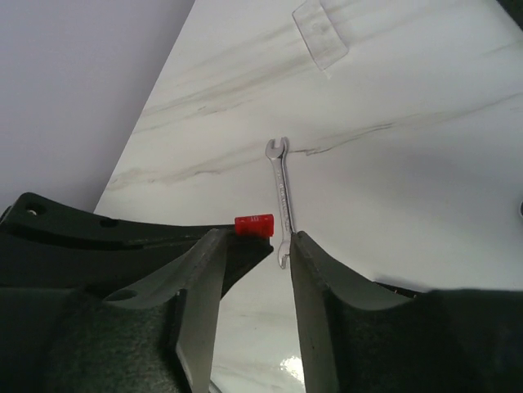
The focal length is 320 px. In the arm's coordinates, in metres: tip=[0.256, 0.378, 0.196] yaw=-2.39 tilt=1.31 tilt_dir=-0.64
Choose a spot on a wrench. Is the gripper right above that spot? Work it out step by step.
Wrench: pixel (276, 155)
Spot straight below the gripper: (267, 243)
Gap right in the image ~ -0.091 m (measured parallel to the ground, though from here the point appears right of the landing spot)
Gap up in the image ~ 0.152 m
Image right, in the arm's axes = (cos(yaw), sin(yaw)) = (cos(-2.39), sin(-2.39)) = (-0.731, -0.683)
Image up, in the arm's axes = (-sin(yaw), cos(yaw)) = (0.683, -0.731)
Move = gap right * image right + gap up * image up = -0.091 * (-0.731, -0.683) + 0.152 * (0.683, -0.731) = (0.170, -0.049) m
New position = tip + move = (0.256, 0.378) + (0.170, -0.049) = (0.426, 0.329) m
Length of the move = sqrt(0.170**2 + (-0.049)**2) = 0.177 m
Lined up (within 0.02 m)? 0.177 >= 0.02, so no
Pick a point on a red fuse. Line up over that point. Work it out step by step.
Red fuse: pixel (253, 225)
Spot straight below the gripper: (267, 243)
Gap right in the image ~ -0.003 m
Gap up in the image ~ 0.008 m
Image right, in the arm's axes = (cos(yaw), sin(yaw)) = (cos(-2.39), sin(-2.39)) = (-0.731, -0.683)
Image up, in the arm's axes = (-sin(yaw), cos(yaw)) = (0.683, -0.731)
Move = gap right * image right + gap up * image up = -0.003 * (-0.731, -0.683) + 0.008 * (0.683, -0.731) = (0.008, -0.004) m
New position = tip + move = (0.256, 0.378) + (0.008, -0.004) = (0.264, 0.374) m
Length of the move = sqrt(0.008**2 + (-0.004)**2) = 0.009 m
Lined up before the move (within 0.02 m)? 0.009 < 0.02, so yes
